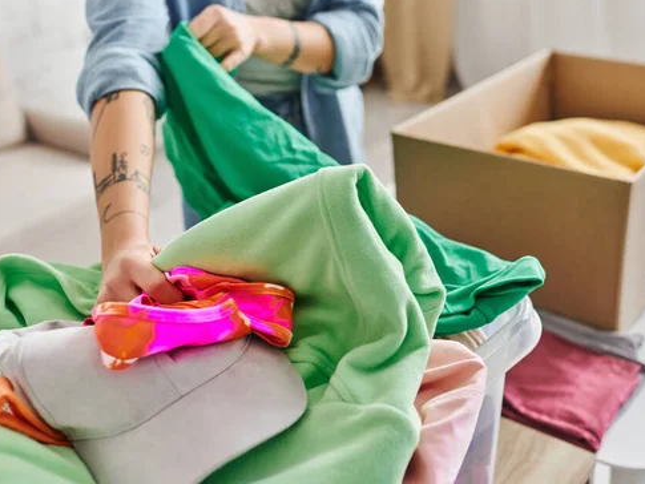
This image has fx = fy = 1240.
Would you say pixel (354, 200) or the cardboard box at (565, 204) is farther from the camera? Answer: The cardboard box at (565, 204) is the more distant one.
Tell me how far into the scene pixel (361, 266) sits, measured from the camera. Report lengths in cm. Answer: Somewhere near 132 cm.
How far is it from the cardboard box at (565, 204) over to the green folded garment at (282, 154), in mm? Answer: The distance is about 463 mm.
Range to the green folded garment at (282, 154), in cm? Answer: Around 166 cm.
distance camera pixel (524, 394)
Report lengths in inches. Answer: Approximately 70 in.
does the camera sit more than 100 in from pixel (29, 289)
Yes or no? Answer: no
